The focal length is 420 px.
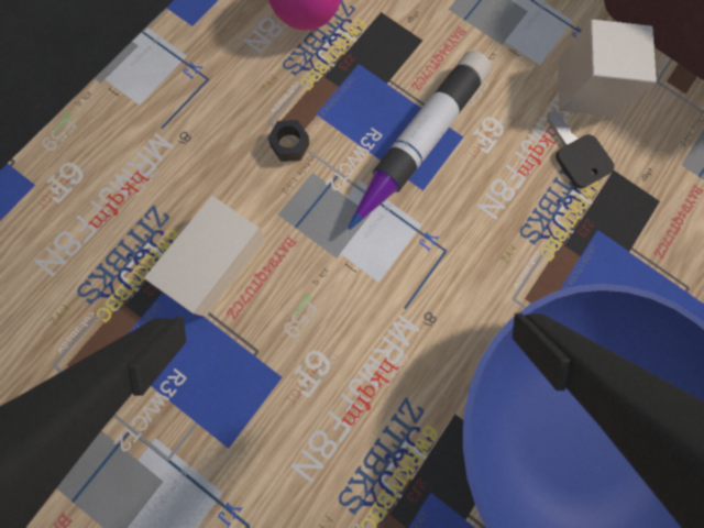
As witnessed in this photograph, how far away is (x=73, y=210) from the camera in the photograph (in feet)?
0.736

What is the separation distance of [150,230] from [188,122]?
6.5 cm

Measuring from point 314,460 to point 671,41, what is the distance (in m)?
0.314

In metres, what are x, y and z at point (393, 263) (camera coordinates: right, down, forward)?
(0.022, 0.000, 0.228)

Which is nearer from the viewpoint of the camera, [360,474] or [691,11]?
[360,474]

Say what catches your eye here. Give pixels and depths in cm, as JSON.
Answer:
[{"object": "bowl", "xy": [551, 436], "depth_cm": 21.0}, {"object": "block", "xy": [206, 256], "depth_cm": 20.2}, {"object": "marker", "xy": [424, 132], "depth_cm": 22.4}, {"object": "nut", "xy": [285, 131], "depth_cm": 23.4}, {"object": "key", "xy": [580, 154], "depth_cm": 24.2}]

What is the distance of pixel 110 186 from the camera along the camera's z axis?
22.8 cm

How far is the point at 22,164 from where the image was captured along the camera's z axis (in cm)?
22.8

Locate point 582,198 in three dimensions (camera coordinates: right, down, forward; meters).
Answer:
(0.131, -0.037, 0.241)

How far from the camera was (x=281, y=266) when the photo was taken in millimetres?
224

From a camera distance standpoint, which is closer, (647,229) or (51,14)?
(647,229)

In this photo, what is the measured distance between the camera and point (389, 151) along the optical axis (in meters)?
0.225

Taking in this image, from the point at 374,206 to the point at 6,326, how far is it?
0.194 meters

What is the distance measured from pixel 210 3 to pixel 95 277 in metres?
0.173

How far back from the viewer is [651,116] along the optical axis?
0.254 meters

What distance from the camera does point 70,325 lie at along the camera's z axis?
213 millimetres

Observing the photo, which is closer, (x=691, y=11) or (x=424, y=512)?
(x=424, y=512)

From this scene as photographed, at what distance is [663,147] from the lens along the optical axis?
9.84 inches
